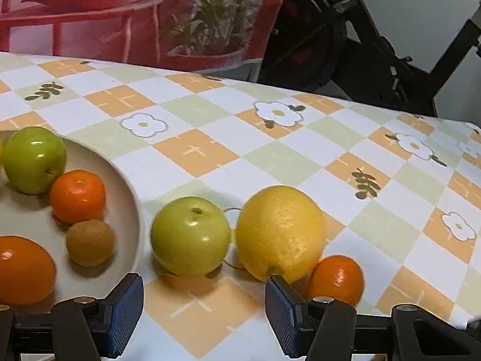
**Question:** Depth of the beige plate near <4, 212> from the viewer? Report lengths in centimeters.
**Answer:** about 23.7 cm

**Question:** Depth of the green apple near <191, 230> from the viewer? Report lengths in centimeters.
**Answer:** about 21.3 cm

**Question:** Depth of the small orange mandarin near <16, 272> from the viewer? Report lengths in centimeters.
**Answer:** about 17.2 cm

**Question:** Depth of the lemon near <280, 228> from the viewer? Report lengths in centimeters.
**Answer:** about 21.2 cm

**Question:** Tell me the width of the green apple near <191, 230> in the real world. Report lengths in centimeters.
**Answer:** about 4.5 cm

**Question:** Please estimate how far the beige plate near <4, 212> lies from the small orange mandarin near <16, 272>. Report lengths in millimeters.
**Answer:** about 82 mm

